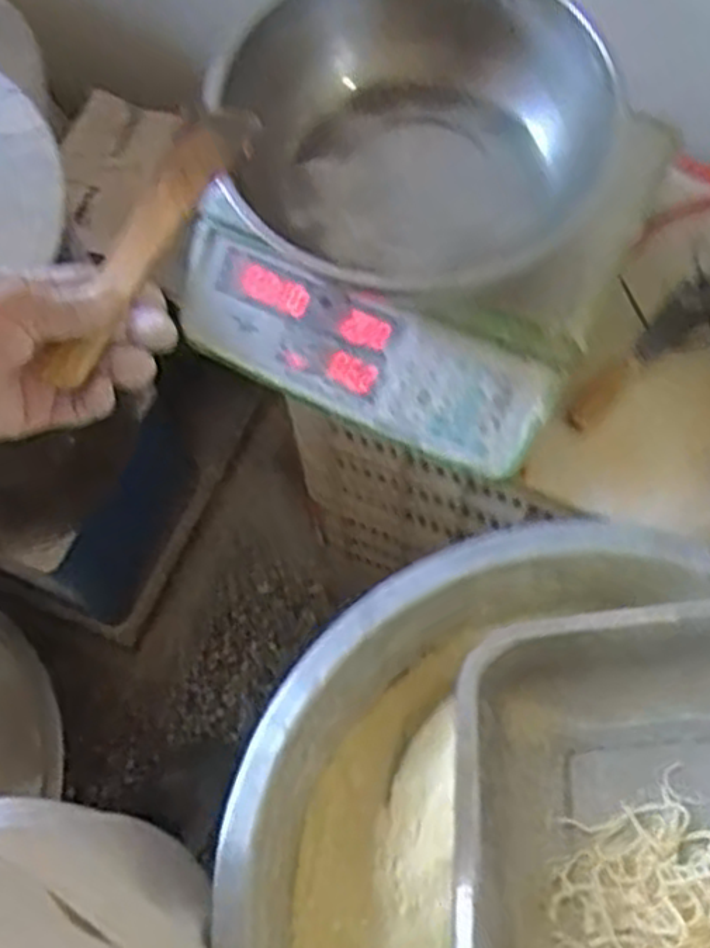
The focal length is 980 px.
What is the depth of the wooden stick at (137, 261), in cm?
52.1
